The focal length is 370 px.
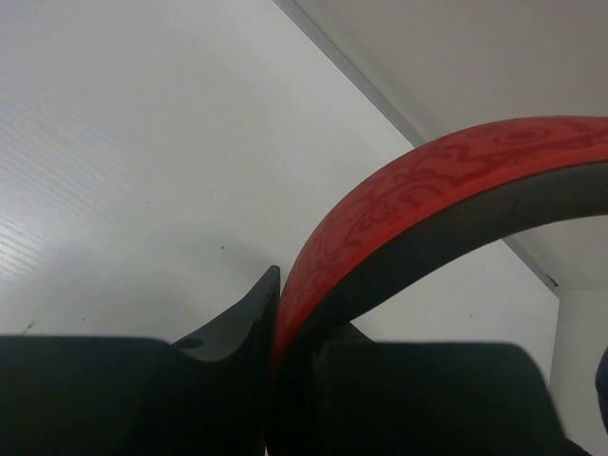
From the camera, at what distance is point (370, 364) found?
0.032 m

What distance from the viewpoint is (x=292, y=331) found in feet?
0.272

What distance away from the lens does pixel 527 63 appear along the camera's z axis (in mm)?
390

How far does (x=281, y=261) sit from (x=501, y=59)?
322mm

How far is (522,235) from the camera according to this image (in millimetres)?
659

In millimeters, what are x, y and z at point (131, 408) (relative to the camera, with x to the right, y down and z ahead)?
(-14, 15, 30)

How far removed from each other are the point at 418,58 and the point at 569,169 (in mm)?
445

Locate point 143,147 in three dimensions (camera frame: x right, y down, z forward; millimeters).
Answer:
(-137, -72, 317)

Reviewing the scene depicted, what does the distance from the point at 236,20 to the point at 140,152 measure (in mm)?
180

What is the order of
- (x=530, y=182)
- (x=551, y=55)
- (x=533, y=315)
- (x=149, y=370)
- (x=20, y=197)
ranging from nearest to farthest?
(x=149, y=370)
(x=530, y=182)
(x=20, y=197)
(x=551, y=55)
(x=533, y=315)

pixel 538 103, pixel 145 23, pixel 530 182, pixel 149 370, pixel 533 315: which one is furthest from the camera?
pixel 533 315

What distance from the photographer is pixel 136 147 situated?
31.4 cm

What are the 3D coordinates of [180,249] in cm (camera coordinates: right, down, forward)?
(-10.8, 1.6, 32.6)

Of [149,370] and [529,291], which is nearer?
[149,370]

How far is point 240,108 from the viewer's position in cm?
37.6

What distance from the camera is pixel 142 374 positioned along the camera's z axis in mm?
33

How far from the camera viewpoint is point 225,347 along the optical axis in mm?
68

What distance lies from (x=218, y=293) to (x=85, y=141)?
6.57 inches

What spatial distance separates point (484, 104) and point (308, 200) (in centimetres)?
25.8

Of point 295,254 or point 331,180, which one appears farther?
point 331,180

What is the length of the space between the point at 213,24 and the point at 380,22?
0.192 metres

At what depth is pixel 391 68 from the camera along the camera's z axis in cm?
47.8

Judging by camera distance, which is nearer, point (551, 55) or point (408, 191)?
point (408, 191)
